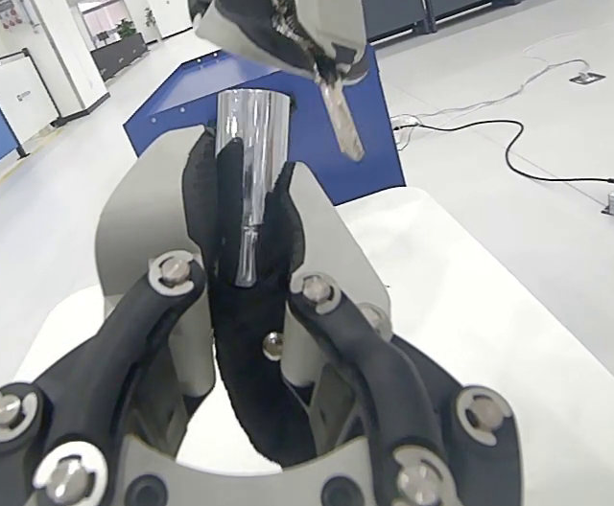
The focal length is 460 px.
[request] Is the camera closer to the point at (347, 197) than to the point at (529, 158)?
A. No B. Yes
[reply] B. Yes
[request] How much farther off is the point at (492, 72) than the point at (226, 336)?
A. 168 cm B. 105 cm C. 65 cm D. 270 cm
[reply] D. 270 cm
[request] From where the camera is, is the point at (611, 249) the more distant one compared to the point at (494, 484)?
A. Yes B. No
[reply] A. Yes
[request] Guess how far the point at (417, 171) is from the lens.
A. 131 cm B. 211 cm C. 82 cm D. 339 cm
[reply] B. 211 cm
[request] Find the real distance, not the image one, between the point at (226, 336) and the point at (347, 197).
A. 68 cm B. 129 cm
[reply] A. 68 cm
